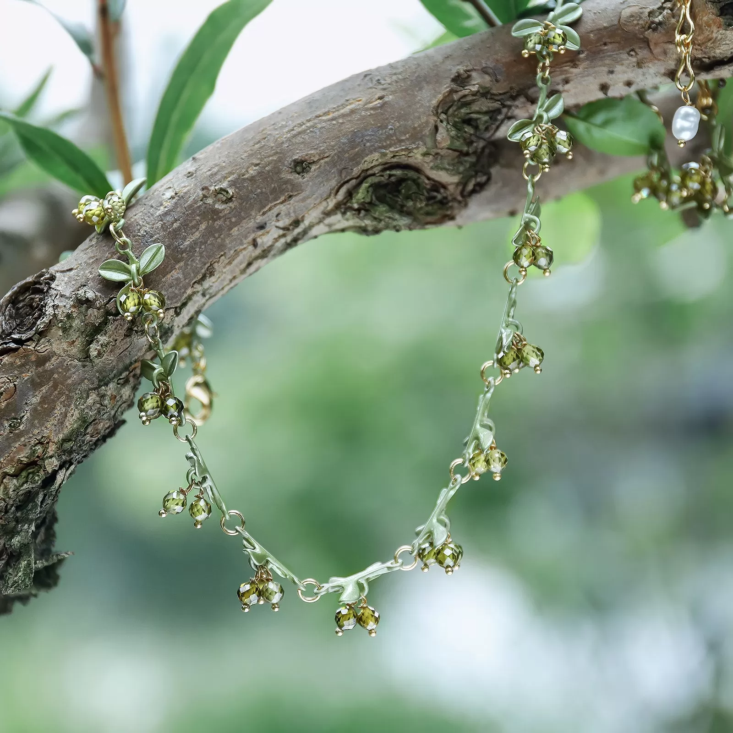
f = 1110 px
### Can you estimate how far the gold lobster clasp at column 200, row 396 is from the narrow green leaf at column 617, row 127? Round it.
around 0.11 m

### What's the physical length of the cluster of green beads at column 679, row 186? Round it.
around 0.02 m

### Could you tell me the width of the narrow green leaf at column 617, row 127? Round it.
around 0.01 m

